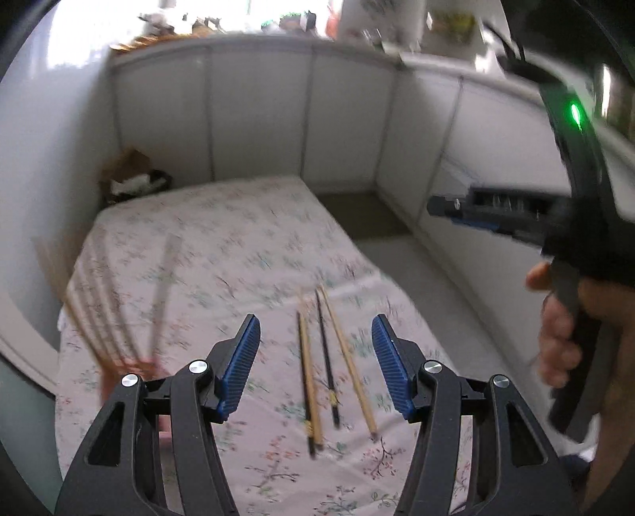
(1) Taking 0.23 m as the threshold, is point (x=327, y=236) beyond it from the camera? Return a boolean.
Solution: True
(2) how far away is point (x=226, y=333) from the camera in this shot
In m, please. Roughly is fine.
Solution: 0.31 m.
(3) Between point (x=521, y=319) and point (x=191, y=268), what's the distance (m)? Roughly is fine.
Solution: 0.87 m.
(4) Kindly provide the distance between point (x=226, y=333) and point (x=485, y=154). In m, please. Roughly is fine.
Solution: 0.83 m.
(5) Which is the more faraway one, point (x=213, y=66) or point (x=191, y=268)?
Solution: Point (x=213, y=66).
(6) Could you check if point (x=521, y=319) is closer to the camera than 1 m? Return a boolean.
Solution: True
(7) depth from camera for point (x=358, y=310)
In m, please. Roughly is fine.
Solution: 0.36 m.
